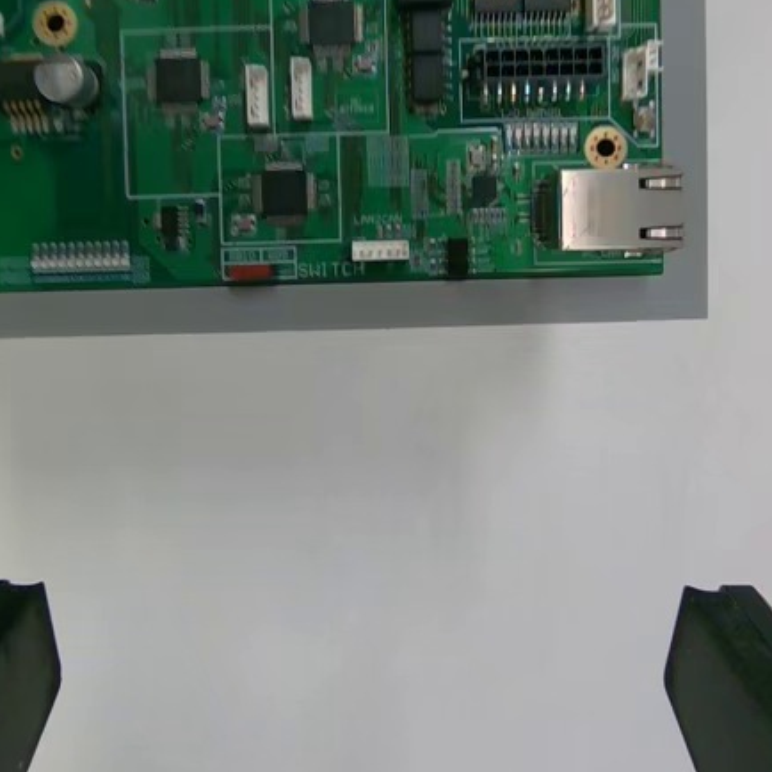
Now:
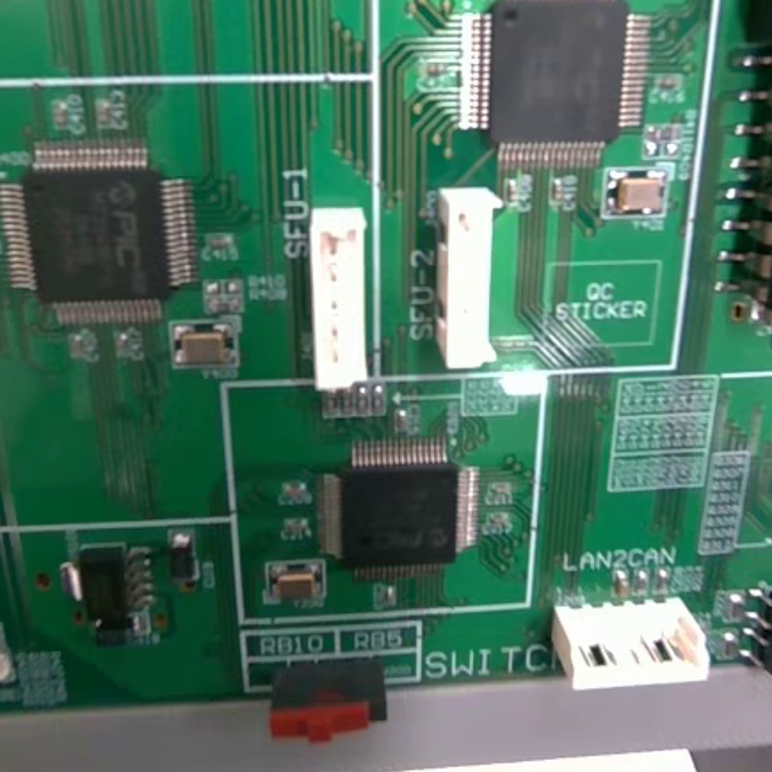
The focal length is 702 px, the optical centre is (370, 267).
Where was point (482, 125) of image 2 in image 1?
[307, 41]
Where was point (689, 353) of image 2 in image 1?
[393, 126]
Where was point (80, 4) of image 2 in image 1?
[178, 6]
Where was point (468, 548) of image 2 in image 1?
[313, 210]
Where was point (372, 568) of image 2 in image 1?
[274, 217]
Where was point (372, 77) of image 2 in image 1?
[270, 26]
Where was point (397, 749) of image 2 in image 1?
[288, 317]
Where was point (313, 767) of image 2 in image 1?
[251, 325]
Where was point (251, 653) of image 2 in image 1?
[225, 260]
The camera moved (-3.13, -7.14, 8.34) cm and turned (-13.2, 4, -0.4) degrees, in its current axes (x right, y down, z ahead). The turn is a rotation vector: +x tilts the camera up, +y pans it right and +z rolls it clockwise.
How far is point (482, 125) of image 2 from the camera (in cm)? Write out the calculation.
In image 1: (307, 41)
Lens distortion: small
Corrected for the turn = (307, 41) rotated by (13.2, -4, 0.4) degrees = (249, -160)
Parallax in y = -160 - 125 = -285 px
Pixels from centre = -160 - 267 = -427 px
Depth = (focal length * move down - pixels from centre * move ahead) / parallax = (702 * (-7.14) - (-427) * 8.34) / (-285) = (-5012.28 - (-3561.18)) / (-285) = -1451.1 / (-285) = 5.1 cm
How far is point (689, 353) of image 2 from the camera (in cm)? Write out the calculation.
In image 1: (393, 126)
Lens distortion: small
Corrected for the turn = (393, 126) rotated by (13.2, -4, 0.4) degrees = (345, -54)
Parallax in y = -54 - 353 = -407 px
Pixels from centre = -54 - 267 = -321 px
Depth = (focal length * move down - pixels from centre * move ahead) / parallax = (702 * (-7.14) - (-321) * 8.34) / (-407) = (-5012.28 - (-2677.14)) / (-407) = -2335.14 / (-407) = 5.7 cm
